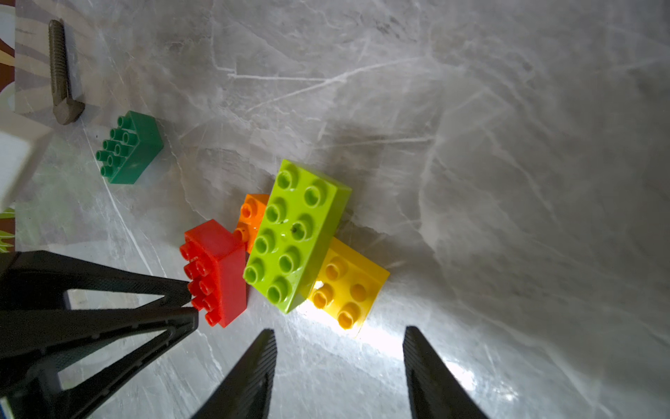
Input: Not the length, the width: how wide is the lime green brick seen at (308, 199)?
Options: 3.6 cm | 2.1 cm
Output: 3.6 cm
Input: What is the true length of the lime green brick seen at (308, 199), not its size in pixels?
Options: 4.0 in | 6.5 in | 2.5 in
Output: 2.5 in
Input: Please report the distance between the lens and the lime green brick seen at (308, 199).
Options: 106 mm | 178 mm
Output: 106 mm
